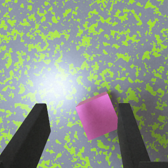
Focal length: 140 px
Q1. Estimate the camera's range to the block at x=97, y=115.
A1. 15.7 cm

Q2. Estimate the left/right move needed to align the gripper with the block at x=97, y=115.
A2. 1.0 cm to the right

